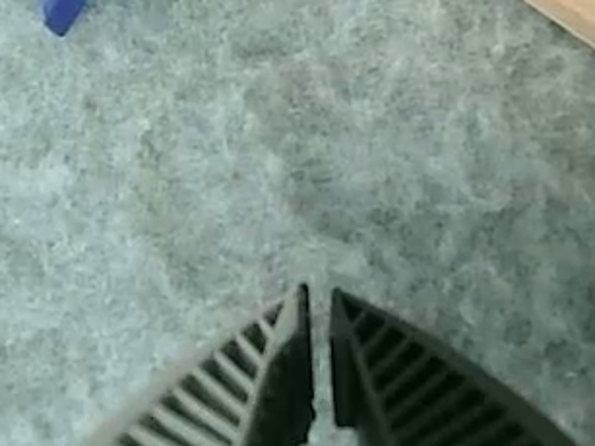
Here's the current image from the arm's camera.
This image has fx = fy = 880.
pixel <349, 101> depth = 168mm
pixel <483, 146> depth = 158mm
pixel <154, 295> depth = 176mm
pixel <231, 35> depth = 177mm
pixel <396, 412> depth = 102mm
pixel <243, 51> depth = 176mm
